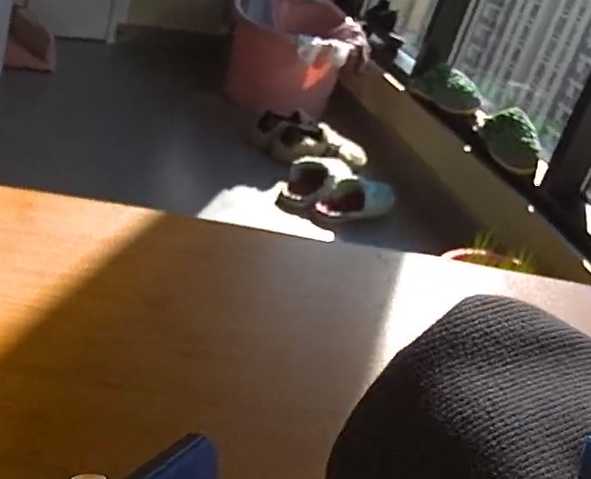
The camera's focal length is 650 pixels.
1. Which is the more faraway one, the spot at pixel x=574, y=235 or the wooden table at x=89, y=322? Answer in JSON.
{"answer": "spot at pixel x=574, y=235"}
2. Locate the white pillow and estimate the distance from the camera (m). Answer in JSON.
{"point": null, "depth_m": null}
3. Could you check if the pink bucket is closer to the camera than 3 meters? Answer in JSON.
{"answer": true}
